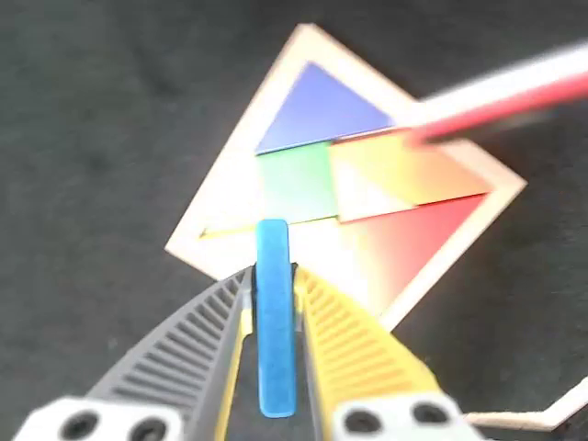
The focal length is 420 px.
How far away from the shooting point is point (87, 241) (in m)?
0.218

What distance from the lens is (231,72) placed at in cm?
18.5

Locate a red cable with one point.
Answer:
(501, 102)

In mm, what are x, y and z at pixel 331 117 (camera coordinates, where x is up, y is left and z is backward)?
(43, -20, -181)

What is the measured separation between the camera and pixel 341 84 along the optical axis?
0.580 ft

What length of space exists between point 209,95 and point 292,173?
0.051 meters

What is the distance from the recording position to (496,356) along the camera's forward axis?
22.6 centimetres

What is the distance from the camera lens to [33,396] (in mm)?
261

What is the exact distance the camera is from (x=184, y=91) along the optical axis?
0.188 m

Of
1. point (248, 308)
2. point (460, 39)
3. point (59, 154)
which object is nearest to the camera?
point (248, 308)

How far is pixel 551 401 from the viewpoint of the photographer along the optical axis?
237 millimetres

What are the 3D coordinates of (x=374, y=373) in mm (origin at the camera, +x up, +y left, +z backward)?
(-32, -19, -86)

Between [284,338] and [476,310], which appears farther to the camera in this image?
[476,310]

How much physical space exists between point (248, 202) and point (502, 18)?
0.133 meters

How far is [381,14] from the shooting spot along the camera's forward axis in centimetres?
17.3

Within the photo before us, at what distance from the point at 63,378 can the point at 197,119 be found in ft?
0.598

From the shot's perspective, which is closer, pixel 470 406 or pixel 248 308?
pixel 248 308
